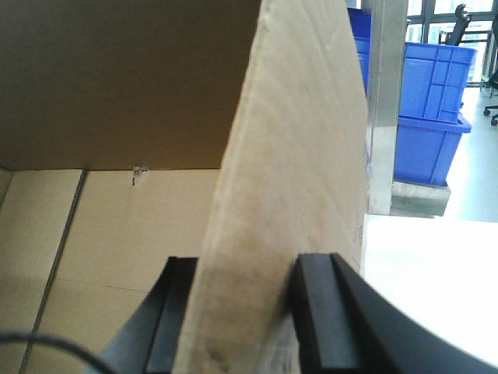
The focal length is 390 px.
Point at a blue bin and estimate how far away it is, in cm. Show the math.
Pixel: (428, 142)
Edges: (428, 183), (435, 121)
Apparent size = √((435 − 428)² + (183 − 121)²) = 62 px
True size ≈ 14.3 cm
Depth = focal length × true size / apparent size = 390 × 14.3 / 62 = 90.0 cm
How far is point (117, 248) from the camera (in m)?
0.374
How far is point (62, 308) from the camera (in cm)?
37.7
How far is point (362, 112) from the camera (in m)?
0.232
